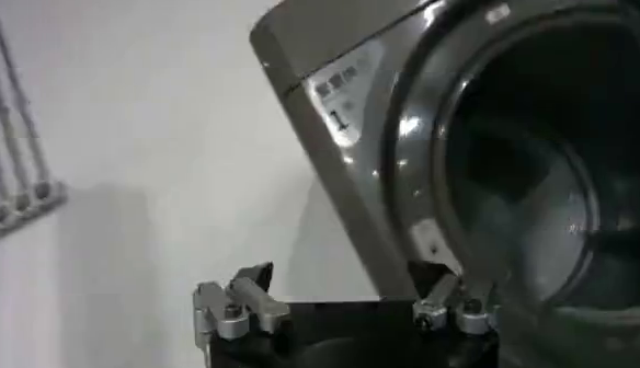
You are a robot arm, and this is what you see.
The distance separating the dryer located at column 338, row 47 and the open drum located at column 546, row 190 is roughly 36.8 centimeters.
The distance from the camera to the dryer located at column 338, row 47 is 50.7 centimeters.
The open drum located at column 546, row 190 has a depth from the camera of 52.3 centimeters.
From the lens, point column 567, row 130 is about 51.7 centimeters away.
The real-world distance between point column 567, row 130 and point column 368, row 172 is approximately 30.8 centimeters.
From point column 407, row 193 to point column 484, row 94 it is 18.9 centimeters.
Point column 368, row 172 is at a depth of 46.9 centimeters.
